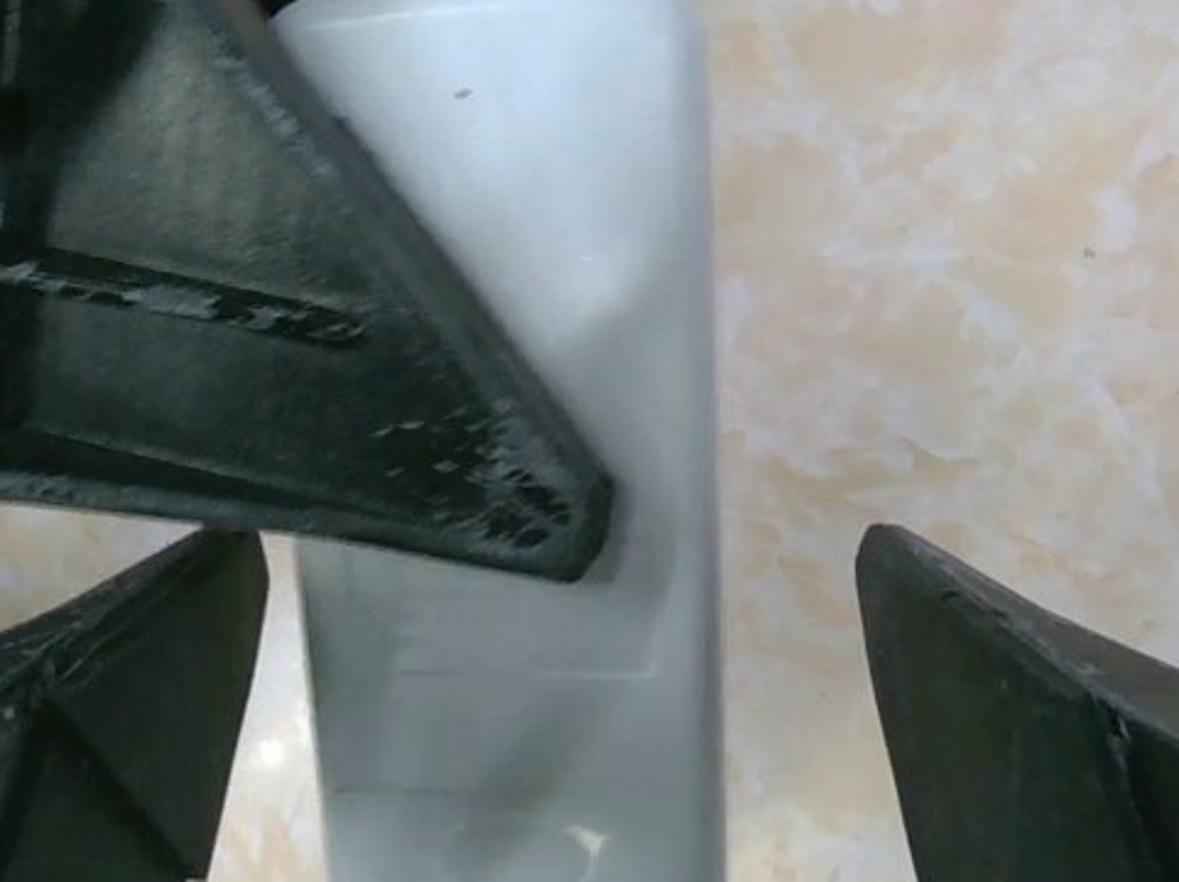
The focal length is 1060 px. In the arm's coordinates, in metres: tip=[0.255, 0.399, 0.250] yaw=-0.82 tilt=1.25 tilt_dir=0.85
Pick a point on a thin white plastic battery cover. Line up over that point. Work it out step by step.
Thin white plastic battery cover: at (518, 736)
Spot straight below the gripper: (553, 547)
Offset right in the image ~ -0.001 m
Offset up in the image ~ -0.026 m
Image right, in the arm's axes = (cos(yaw), sin(yaw)) = (cos(-0.82), sin(-0.82)) = (0.682, -0.731)
Image up, in the arm's axes = (-sin(yaw), cos(yaw)) = (0.731, 0.682)
Move = offset right * image right + offset up * image up = -0.001 * (0.682, -0.731) + (-0.026) * (0.731, 0.682) = (-0.020, -0.017) m
New position = tip + move = (0.255, 0.399) + (-0.020, -0.017) = (0.235, 0.382) m
Length of the move = sqrt((-0.020)**2 + (-0.017)**2) = 0.026 m
Lined up to begin with (within 0.02 m)? 0.026 >= 0.02, so no
